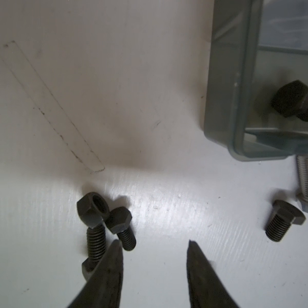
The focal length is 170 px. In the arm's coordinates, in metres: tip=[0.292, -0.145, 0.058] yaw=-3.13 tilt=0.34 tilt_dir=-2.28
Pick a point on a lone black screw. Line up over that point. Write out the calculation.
Lone black screw: at (282, 220)
Where the gripper would land: (142, 208)
Error right in the picture ~ 0.121 m
Error up in the picture ~ -0.016 m
Picture right, in the arm's axes = (cos(yaw), sin(yaw)) = (cos(-3.13), sin(-3.13)) = (-1.000, -0.012)
Picture up, in the arm's axes = (-sin(yaw), cos(yaw)) = (0.012, -1.000)
Move = error right * picture right + error up * picture up = 0.121 * (-1.000, -0.012) + (-0.016) * (0.012, -1.000) = (-0.121, 0.015) m
New position = tip + move = (0.292, -0.145) + (-0.121, 0.015) = (0.171, -0.130) m
Distance to move = sqrt((-0.121)**2 + 0.015**2) = 0.122 m
Lined up to begin with (within 0.02 m)? 0.122 >= 0.02, so no
